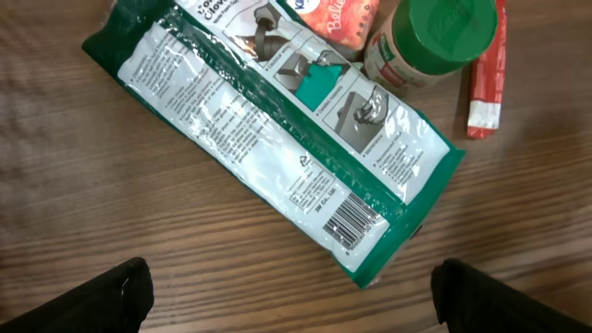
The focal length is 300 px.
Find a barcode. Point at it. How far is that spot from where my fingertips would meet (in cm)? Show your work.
Where the fingertips would meet: at (293, 273), depth ≈ 9.5 cm
Barcode: at (353, 220), depth ≈ 23.1 cm
Forward = object depth - fingertip depth = 23.1 - 9.5 = 13.6 cm
Right of the fingertips ≈ 4.5 cm
Down from the fingertips ≈ 0.7 cm
Straight-line distance = √(forward² + right² + down²) = √(13.6² + 4.5² + 0.7²) = 14.3 cm
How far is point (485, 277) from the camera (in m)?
0.08
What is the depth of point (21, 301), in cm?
22.6
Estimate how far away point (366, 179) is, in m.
0.23
